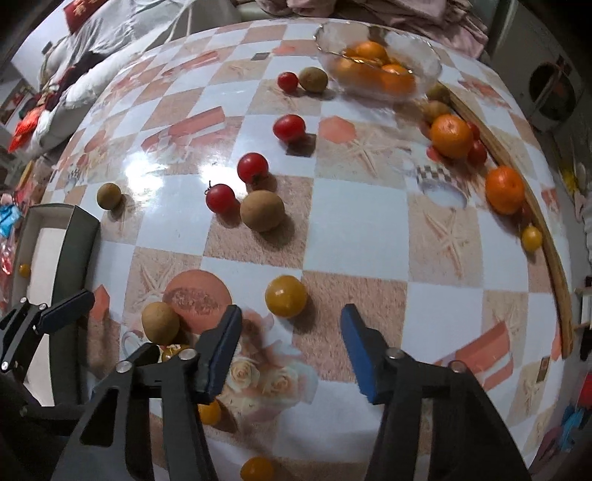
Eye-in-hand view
the point at x=355, y=414 distance from the point at x=211, y=113 (inches): 10.6
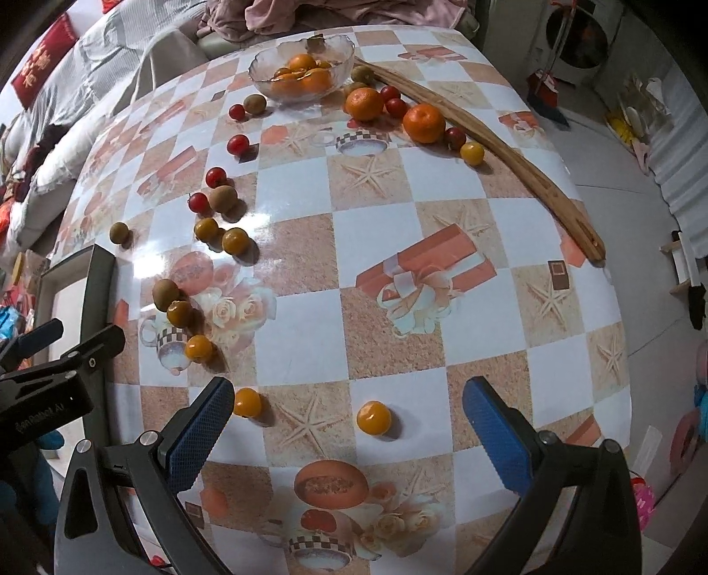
the point at x=327, y=281 distance from the point at x=151, y=383 (inches): 7.3
